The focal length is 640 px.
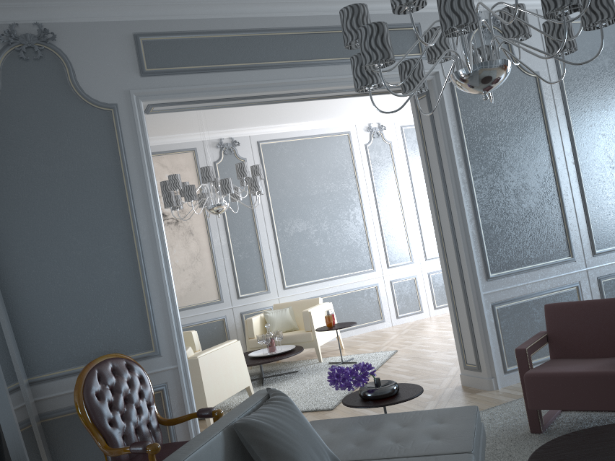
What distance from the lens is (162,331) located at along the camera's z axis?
11.8 ft

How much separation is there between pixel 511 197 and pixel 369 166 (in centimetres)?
385

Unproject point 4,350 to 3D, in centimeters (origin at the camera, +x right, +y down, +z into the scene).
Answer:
(-124, 49, 260)

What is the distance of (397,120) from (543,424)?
19.0 feet

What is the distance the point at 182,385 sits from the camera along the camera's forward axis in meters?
3.59

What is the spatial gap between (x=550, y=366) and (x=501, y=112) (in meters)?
2.06

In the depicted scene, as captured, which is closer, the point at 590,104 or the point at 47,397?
the point at 47,397

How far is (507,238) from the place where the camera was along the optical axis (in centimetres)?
458

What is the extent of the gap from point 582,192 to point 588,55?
1.10 metres

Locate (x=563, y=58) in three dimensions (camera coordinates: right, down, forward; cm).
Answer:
(105, -71, 266)

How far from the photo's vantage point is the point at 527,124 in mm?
4749

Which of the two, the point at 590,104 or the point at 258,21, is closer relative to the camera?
the point at 258,21

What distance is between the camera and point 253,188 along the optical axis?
5915mm

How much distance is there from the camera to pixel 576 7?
6.84 feet

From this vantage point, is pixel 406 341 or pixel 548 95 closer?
pixel 548 95

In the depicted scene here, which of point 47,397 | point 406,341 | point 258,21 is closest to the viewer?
point 47,397

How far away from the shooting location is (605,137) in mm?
5038

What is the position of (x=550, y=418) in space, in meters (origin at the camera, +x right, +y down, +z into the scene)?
(1.33, 1.03, 3.53)

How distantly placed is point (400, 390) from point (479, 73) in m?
1.64

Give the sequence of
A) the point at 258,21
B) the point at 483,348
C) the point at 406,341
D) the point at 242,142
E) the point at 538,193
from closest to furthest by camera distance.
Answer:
the point at 258,21, the point at 483,348, the point at 538,193, the point at 406,341, the point at 242,142

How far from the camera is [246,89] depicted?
3.93m

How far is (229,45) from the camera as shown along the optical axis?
390 cm

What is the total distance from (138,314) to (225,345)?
5.33 feet
